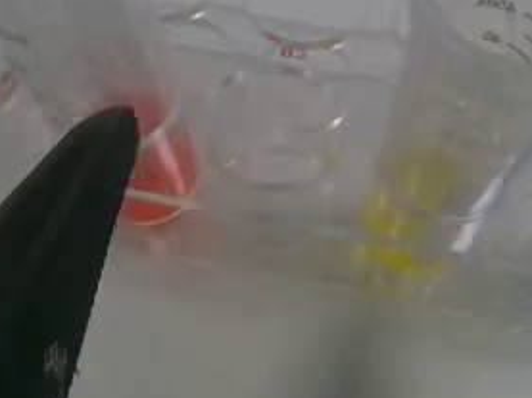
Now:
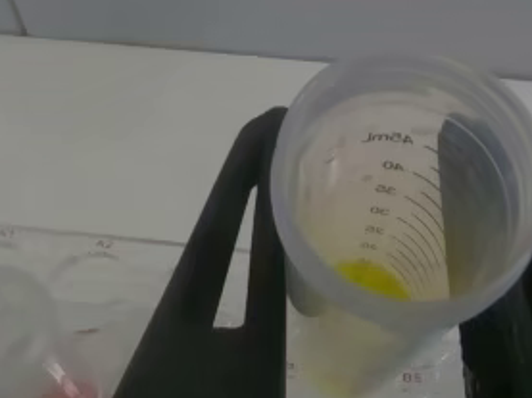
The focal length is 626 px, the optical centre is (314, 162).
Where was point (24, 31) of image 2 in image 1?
out of view
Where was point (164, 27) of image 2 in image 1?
out of view
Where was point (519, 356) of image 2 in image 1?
on the gripper
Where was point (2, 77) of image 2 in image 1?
out of view
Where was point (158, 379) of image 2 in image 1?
on the gripper
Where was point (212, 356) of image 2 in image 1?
on the gripper
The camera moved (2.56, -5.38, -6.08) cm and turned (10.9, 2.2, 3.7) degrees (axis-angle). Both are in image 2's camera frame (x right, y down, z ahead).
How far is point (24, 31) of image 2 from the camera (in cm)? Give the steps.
Match in image 1: out of view, so can't triangulate
Estimated depth: about 39.9 cm
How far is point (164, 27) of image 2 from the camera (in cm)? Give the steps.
Match in image 1: out of view, so can't triangulate
Estimated depth: about 38.6 cm
